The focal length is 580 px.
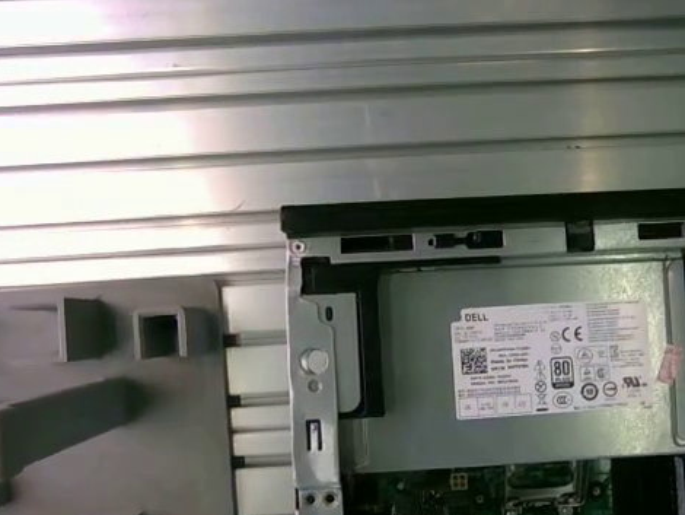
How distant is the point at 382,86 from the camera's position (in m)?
0.39

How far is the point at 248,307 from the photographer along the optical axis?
1.258ft

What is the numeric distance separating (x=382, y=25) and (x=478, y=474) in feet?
0.99

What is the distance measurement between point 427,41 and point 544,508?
31.4 cm

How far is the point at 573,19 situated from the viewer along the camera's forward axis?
39.2cm

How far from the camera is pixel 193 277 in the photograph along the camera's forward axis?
1.256 feet

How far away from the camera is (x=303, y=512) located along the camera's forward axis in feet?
0.66

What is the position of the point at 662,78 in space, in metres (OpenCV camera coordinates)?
(0.219, -0.123, 0.384)

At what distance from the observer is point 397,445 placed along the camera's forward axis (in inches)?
8.46

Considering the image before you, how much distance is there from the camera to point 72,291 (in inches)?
15.26

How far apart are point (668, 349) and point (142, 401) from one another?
308mm

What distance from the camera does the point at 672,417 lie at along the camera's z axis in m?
0.21

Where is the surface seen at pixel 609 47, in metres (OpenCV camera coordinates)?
(0.183, -0.143, 0.388)

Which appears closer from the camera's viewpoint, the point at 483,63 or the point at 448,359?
the point at 448,359

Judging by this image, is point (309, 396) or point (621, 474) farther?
point (621, 474)

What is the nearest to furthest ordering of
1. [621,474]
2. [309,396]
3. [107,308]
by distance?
[309,396]
[621,474]
[107,308]

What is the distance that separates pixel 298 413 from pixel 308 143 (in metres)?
0.23

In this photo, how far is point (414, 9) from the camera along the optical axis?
39.8cm

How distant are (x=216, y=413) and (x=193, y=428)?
1.8cm

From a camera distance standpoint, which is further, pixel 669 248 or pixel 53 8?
pixel 53 8

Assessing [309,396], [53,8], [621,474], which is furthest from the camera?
[53,8]

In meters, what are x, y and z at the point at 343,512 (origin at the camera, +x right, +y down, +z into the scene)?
(0.000, 0.090, 0.199)

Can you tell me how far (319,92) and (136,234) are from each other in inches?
6.05
